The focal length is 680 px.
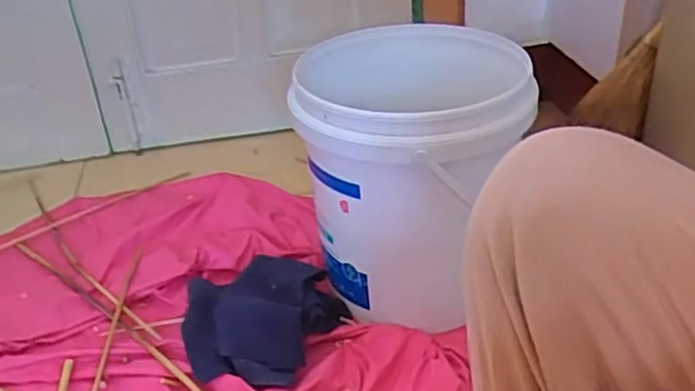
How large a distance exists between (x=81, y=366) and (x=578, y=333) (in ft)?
2.348

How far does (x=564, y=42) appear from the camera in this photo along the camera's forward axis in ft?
5.711

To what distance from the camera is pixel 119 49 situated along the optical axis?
125.0 centimetres

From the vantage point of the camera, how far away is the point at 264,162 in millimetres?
1312

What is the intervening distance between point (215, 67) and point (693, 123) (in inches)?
31.74

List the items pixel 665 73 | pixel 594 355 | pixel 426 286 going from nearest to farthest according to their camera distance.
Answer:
pixel 594 355
pixel 426 286
pixel 665 73

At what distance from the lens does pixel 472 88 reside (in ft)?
2.947

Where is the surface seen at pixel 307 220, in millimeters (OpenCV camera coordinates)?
(-62, 39, 1050)

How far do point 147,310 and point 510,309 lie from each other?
2.267ft

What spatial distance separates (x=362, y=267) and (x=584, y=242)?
0.538m

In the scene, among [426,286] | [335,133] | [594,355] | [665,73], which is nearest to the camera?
[594,355]

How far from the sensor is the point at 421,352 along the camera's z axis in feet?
2.720

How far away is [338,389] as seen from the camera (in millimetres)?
802

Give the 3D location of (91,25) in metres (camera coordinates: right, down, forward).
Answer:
(-0.477, -0.317, 1.268)

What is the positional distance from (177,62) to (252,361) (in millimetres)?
640

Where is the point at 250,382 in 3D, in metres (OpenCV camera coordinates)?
(-0.115, 0.220, 0.802)

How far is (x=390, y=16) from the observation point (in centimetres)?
131.7

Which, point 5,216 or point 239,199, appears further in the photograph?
point 5,216

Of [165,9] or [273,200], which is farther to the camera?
[165,9]

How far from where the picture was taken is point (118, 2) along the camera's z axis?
128.5 centimetres

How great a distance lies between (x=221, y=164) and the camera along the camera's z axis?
1327 millimetres

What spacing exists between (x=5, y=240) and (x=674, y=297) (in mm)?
1068

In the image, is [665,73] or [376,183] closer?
[376,183]
